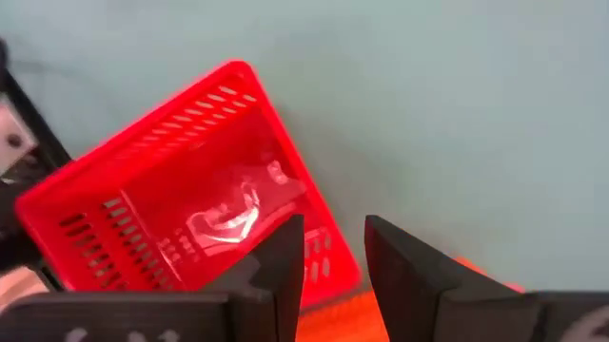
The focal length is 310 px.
[INFO] remaining stroke from the fingertips to the loose red basket at (181,204): 9.2 centimetres
[INFO] sideways alignment to the loose red basket at (181,204): left by 9.6 centimetres
